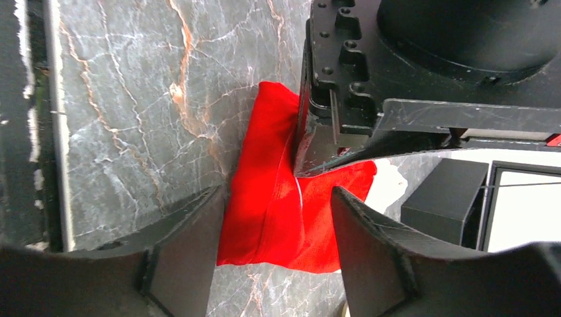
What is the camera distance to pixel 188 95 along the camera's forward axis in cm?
13.3

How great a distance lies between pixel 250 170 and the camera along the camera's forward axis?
0.502 ft

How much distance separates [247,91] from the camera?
0.526 ft

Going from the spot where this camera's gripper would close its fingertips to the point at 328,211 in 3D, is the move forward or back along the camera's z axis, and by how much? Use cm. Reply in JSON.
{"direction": "forward", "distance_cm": 4.4}

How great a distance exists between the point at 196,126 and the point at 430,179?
0.450 meters

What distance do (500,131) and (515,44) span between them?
3.0 centimetres

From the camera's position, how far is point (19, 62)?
88 mm

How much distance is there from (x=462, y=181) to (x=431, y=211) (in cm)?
12.2

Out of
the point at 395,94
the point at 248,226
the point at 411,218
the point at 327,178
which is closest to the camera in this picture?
the point at 395,94

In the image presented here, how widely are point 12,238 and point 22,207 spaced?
11 millimetres

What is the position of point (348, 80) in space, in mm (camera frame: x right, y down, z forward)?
(22, -25, 91)

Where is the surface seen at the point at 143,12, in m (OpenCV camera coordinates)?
(-0.054, -0.059, 0.114)

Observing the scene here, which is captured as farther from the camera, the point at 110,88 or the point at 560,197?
the point at 560,197

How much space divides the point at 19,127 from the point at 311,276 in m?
0.215

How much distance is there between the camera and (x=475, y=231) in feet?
1.831

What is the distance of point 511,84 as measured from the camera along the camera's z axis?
0.084 metres

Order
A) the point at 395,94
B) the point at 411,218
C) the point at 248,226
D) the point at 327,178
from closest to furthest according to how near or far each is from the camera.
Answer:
the point at 395,94, the point at 248,226, the point at 327,178, the point at 411,218

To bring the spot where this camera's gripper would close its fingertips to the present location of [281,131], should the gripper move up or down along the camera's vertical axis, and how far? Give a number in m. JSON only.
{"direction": "up", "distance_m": 0.032}

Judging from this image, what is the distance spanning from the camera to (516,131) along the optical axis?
0.286ft

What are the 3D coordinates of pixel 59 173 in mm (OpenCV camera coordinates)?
(-78, 5, 100)

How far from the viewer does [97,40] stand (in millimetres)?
103

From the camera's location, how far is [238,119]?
0.158 m

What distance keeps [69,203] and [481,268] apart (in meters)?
0.123

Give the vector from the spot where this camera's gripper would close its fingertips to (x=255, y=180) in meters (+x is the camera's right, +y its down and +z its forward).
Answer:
(-0.011, -0.006, 0.003)

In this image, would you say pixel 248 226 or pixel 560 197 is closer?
pixel 248 226

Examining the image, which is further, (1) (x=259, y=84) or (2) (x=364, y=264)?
(1) (x=259, y=84)

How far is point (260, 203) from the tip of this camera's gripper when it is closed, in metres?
0.010
